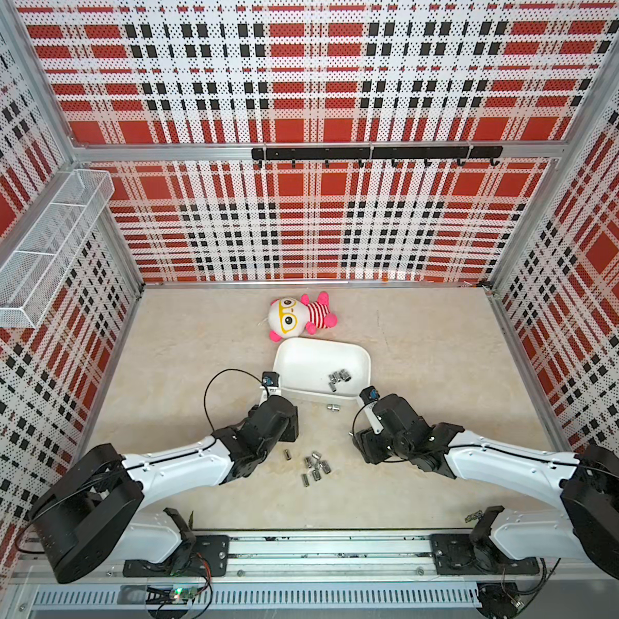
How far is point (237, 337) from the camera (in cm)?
110.2
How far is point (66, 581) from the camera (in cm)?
41.9
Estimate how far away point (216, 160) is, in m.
0.958
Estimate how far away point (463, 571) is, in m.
0.726
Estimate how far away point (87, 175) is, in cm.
90.5
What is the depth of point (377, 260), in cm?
124.7
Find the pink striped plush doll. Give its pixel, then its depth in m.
(288, 317), 1.053 m
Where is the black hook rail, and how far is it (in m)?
(291, 155), 0.898 m
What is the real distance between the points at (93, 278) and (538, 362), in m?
1.266
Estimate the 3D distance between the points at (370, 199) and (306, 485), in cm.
76.1
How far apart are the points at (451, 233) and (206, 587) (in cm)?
108.4
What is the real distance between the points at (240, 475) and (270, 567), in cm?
25.8
